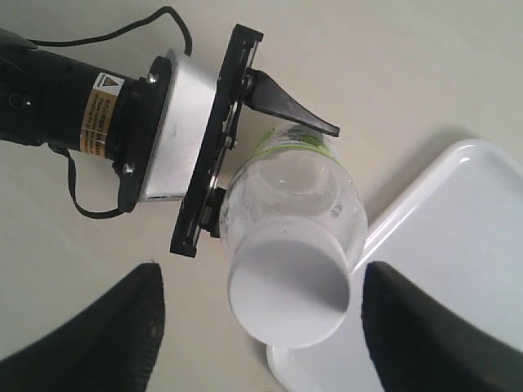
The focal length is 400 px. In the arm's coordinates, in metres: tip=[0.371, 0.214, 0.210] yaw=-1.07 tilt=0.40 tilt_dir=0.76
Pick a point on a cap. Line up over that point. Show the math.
Cap: pixel (287, 286)
Spot straight below the gripper: (266, 291)
Offset right in the picture ≈ 0.007 m
Offset up in the picture ≈ 0.002 m
Picture right, in the arm's axes = (cos(yaw), sin(yaw)) = (cos(-1.07), sin(-1.07)) = (0.480, -0.877)
Picture up, in the arm's axes = (-sin(yaw), cos(yaw)) = (0.877, 0.480)
Move = offset right * picture right + offset up * picture up = 0.007 * (0.480, -0.877) + 0.002 * (0.877, 0.480) = (0.005, -0.005) m
Target = tip + move = (0.371, 0.214) + (0.005, -0.005) = (0.376, 0.209) m
Length of the move = sqrt(0.005^2 + (-0.005)^2) = 0.007 m
Lined up before moving (within 0.02 m)? 0.007 < 0.02, so yes
